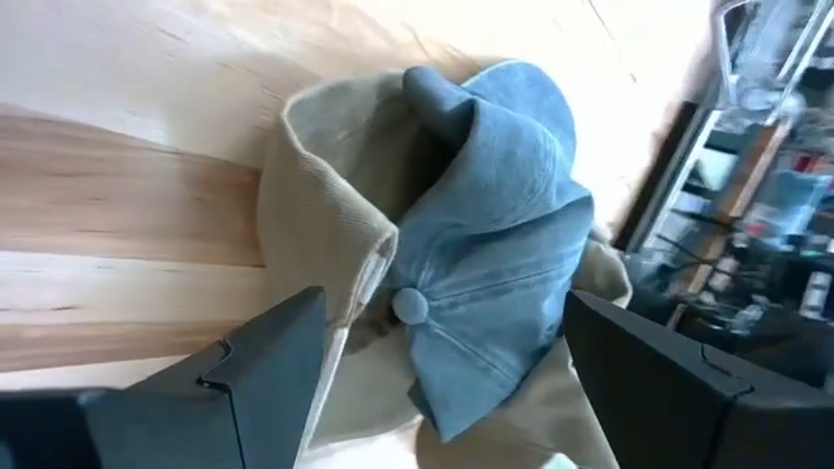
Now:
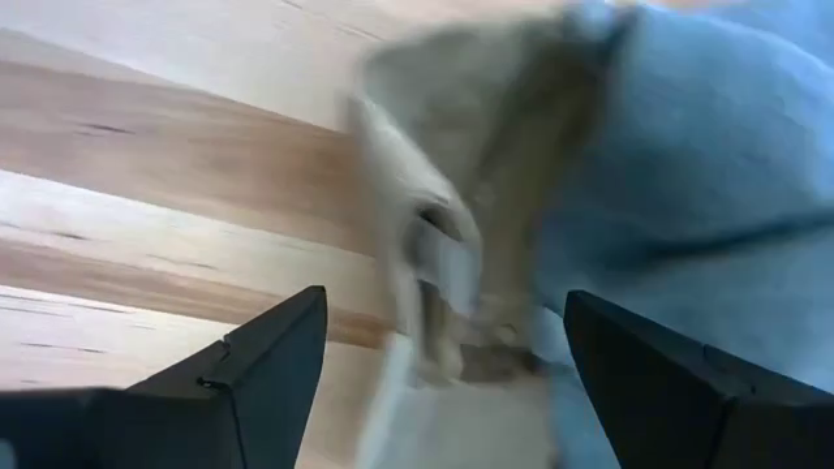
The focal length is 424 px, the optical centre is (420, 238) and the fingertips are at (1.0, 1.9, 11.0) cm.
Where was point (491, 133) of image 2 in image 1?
[356, 158]
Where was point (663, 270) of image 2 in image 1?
[476, 252]
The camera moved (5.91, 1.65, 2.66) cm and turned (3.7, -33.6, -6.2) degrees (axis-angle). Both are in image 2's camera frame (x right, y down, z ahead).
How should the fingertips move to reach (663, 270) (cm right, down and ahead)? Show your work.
In image 1: (476, 252)
Lens distortion: small
Corrected for the turn = (476, 252) rotated by (-3.7, 33.6, 6.2) degrees = (786, 314)
Disparity in x = 786 - 663 = 123 px
Pixels from centre = 786 - 420 = 366 px
Depth = (focal length * move right - pixels from centre * move ahead) / disparity = (424 * 5.91 - 366 * 2.66) / 123 = (2505.84 - 973.56) / 123 = 1532.28 / 123 = 12.5 cm
Right of the camera = (x - centre x) * depth / focal length = (663 - 420) * 12.5 / 424 = 7.2 cm
Down from the camera = (y - centre y) * depth / focal length = (270 - 238) * 12.5 / 424 = 0.9 cm
From the fingertips = (right, down, depth) - fingertips = (7.2, 0.9, 12.5) - (1.0, 1.9, 11.0) = (6.2, -1.0, 1.5) cm
Is that point where the fingertips would close? no
